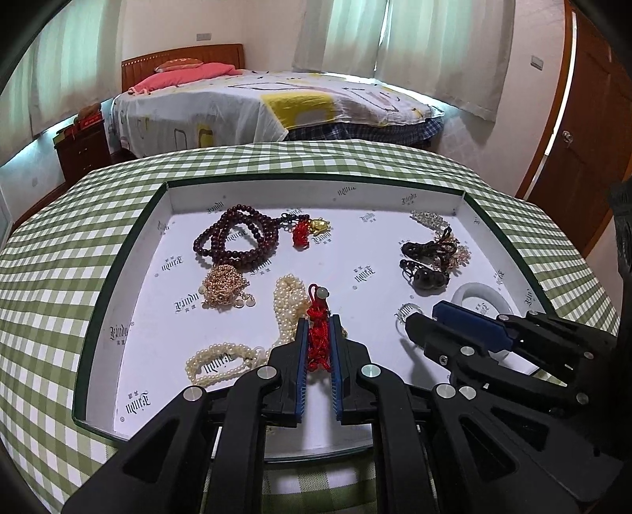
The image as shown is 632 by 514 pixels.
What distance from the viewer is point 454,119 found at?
123.7 centimetres

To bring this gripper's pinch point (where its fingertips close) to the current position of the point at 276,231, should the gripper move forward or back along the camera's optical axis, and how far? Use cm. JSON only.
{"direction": "forward", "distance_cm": 6.8}

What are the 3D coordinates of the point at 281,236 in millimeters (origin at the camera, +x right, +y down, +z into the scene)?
(-32, -23, 201)

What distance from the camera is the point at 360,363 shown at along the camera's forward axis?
8.7cm

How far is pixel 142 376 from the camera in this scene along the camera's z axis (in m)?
0.104

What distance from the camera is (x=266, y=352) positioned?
0.127 metres

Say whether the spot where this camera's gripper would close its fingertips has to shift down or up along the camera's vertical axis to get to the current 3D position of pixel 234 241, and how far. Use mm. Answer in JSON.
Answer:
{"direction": "up", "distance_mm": 54}

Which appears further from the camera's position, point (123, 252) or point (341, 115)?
point (341, 115)

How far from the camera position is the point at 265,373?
77 millimetres

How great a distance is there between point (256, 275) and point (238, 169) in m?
0.189

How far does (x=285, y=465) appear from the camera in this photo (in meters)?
0.089

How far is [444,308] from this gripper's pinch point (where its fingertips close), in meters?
0.079

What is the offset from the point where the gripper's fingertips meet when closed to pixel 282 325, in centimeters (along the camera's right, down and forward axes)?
(-2.2, 0.2, 1.0)

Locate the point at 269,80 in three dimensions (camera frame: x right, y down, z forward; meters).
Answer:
(-0.217, -0.802, 0.815)

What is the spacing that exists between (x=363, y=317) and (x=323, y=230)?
88 mm

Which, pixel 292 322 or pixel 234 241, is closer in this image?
pixel 292 322

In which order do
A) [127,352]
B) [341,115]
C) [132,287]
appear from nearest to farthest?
[127,352] → [132,287] → [341,115]

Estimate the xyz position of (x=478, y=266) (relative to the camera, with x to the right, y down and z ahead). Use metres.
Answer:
(0.161, 0.002, 0.207)

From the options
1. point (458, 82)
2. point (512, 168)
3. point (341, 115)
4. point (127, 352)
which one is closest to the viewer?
point (127, 352)

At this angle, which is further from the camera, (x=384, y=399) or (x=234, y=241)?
(x=234, y=241)

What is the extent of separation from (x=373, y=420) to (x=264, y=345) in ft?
0.280

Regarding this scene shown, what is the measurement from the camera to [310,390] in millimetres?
119

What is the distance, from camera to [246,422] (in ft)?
0.180

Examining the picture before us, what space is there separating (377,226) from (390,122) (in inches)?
32.31

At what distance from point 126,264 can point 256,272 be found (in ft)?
0.323

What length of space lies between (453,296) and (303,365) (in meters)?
0.139

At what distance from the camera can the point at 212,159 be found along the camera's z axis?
31.1 centimetres
